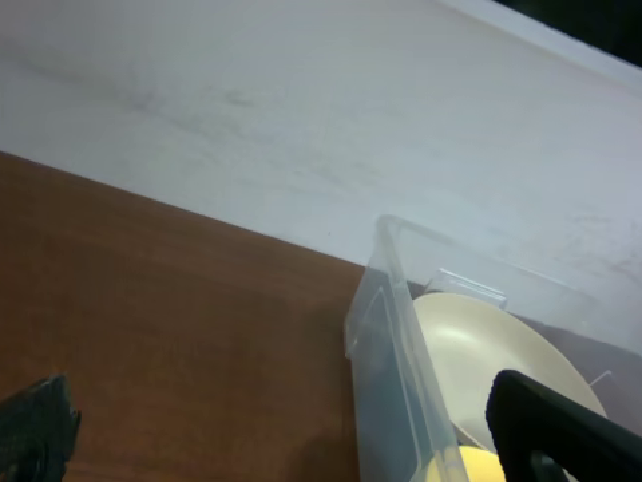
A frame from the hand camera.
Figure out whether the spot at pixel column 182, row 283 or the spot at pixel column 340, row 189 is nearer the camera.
The spot at pixel column 182, row 283
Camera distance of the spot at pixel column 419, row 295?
0.512 m
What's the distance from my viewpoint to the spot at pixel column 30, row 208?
0.468 m
